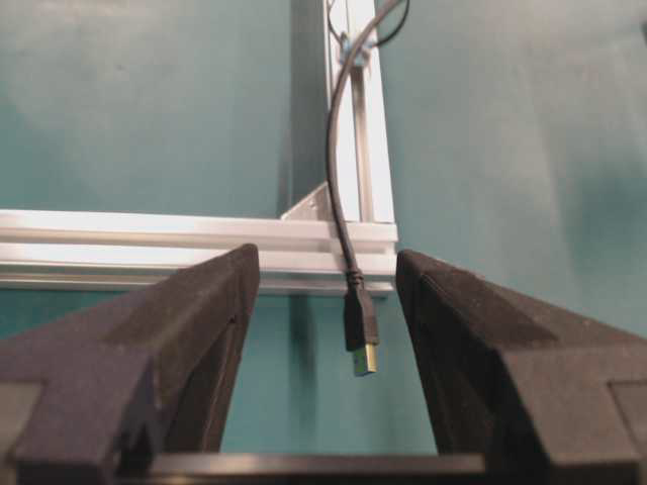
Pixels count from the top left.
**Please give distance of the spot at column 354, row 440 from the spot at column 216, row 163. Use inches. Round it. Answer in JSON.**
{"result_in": 7}

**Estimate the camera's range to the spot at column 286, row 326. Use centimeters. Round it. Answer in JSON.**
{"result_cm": 34}

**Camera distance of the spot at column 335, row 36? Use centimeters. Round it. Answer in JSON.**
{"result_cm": 39}

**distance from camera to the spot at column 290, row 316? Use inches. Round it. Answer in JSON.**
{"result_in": 13}

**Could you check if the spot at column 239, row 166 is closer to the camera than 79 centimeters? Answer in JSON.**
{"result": true}

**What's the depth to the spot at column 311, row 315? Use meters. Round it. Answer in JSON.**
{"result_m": 0.34}

